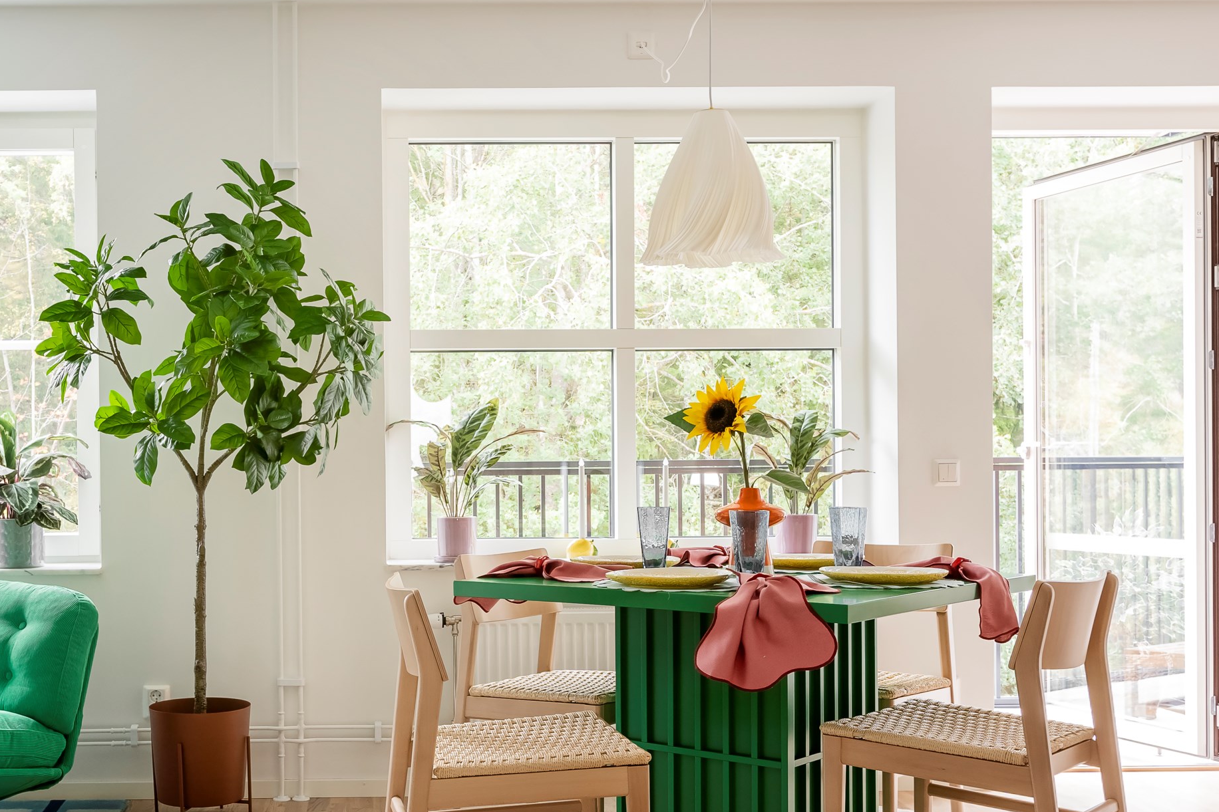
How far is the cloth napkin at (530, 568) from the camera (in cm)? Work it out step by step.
Edge pixels: (454, 580), (604, 566)
True size ≈ 37.5 cm
Size in pixels = √((604 - 454)² + (580 - 566)²) = 151 px
Focal length ≈ 1440 px
Depth = focal length × true size / size in pixels = 1440 × 37.5 / 151 = 357.6 cm
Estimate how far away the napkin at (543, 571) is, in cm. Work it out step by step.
Edge pixels: (455, 580), (608, 568)
True size ≈ 38.4 cm
Size in pixels = √((608 - 455)² + (580 - 568)²) = 153 px
Depth = focal length × true size / size in pixels = 1440 × 38.4 / 153 = 361.4 cm
